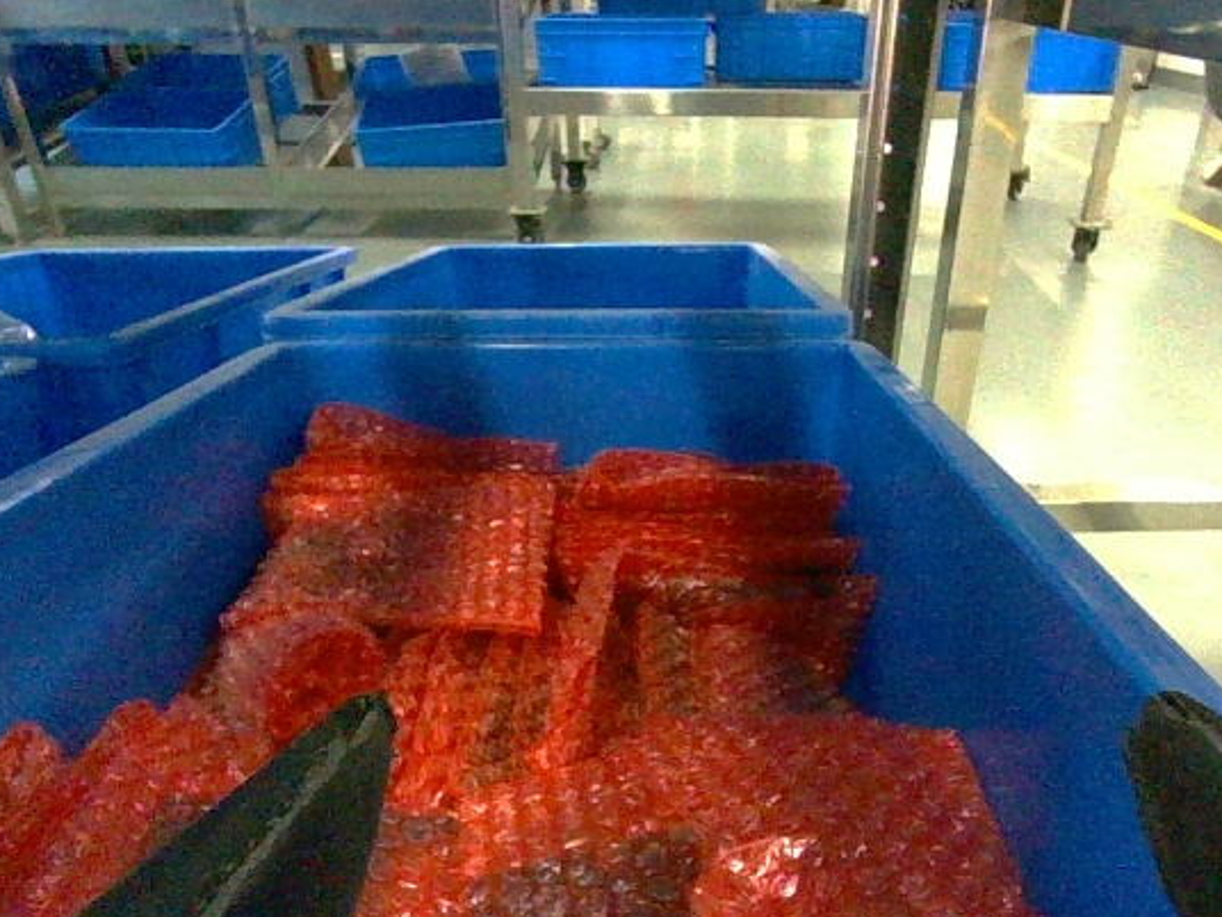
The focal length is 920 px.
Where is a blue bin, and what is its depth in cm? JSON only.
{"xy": [516, 293], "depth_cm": 96.1}
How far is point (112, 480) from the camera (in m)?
0.348
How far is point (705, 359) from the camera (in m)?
0.532
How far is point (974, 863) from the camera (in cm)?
24.3
